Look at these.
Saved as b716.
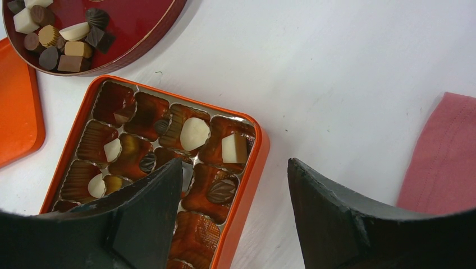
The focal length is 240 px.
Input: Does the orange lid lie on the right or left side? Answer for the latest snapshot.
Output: left
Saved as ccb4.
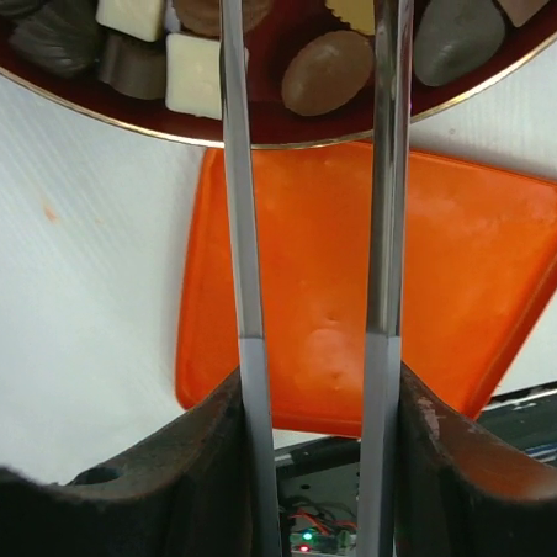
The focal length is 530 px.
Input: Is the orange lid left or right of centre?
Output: right
